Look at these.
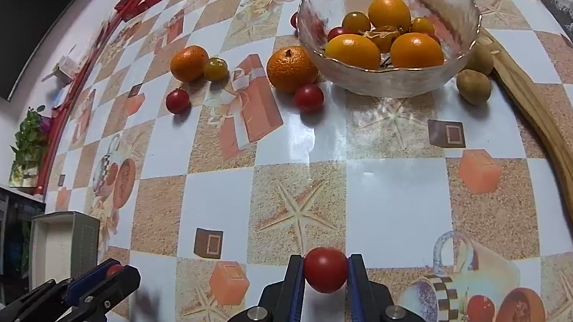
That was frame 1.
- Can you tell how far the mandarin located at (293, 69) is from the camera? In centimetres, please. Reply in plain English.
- The mandarin located at (293, 69) has a depth from the camera of 16.0 centimeters.
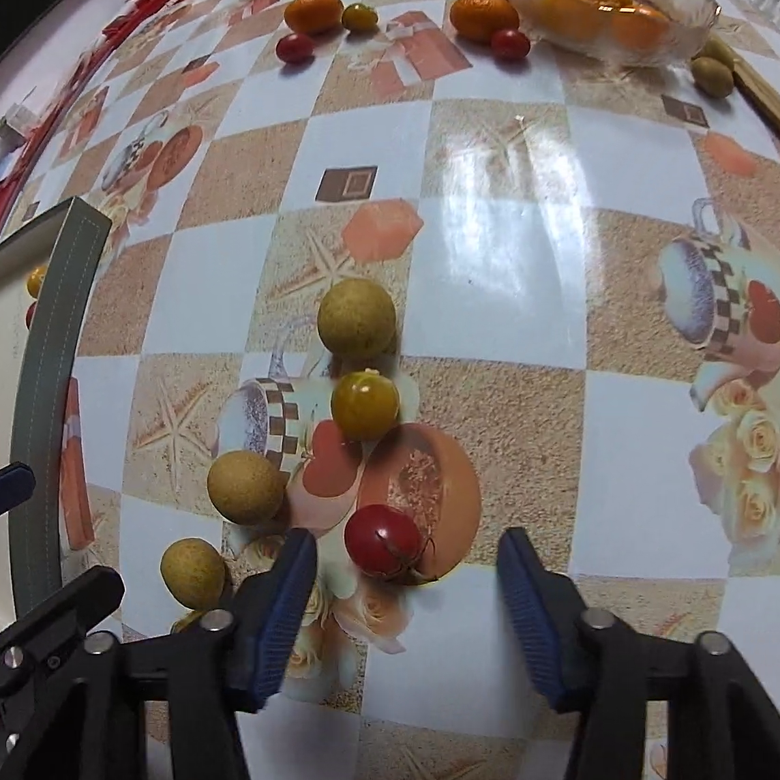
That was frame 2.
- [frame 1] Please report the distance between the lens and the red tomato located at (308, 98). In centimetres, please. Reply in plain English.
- The camera is separated from the red tomato located at (308, 98) by 16.3 centimeters.
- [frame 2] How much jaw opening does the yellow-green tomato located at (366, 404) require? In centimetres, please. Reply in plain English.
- The span of the yellow-green tomato located at (366, 404) from edge to edge is 2.1 centimeters.
